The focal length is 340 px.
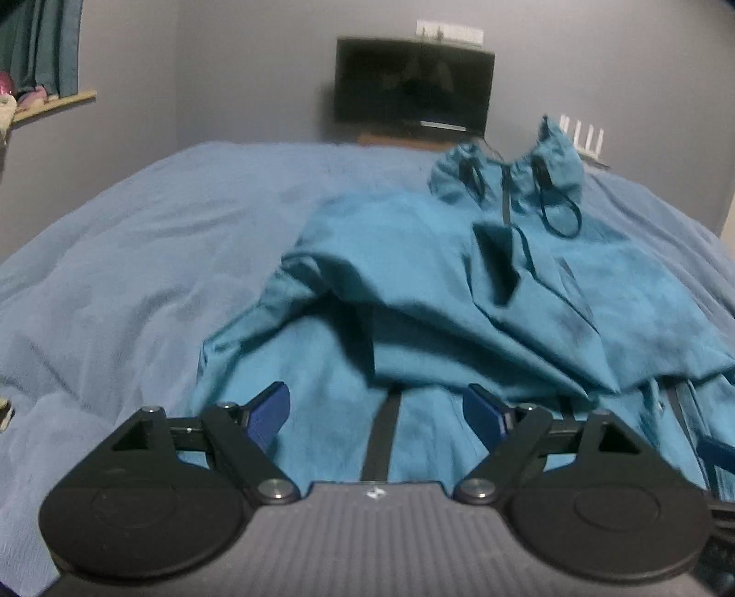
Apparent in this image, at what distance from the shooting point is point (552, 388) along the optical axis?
0.258 meters

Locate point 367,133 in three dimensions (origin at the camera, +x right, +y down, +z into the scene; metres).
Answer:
(-0.031, -0.908, 1.663)

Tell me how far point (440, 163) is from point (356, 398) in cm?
52.6

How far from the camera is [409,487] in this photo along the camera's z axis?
6.0cm

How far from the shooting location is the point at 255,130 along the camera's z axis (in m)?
1.763

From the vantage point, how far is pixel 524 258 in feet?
0.967

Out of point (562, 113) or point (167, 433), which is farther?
point (562, 113)

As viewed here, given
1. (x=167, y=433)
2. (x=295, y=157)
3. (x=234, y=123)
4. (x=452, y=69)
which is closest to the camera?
(x=167, y=433)

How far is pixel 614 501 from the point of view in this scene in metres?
0.044

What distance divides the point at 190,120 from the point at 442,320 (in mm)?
2281

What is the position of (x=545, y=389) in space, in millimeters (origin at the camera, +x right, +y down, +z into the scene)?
(148, 74, 260)

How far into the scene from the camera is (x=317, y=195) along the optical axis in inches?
22.13

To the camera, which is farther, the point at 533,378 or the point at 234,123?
the point at 234,123

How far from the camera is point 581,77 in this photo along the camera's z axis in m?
1.297

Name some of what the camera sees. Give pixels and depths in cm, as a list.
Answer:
- bed (138, 229): 41.6 cm

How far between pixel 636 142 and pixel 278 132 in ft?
7.047

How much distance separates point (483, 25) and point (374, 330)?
1884mm

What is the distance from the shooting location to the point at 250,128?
5.777 feet
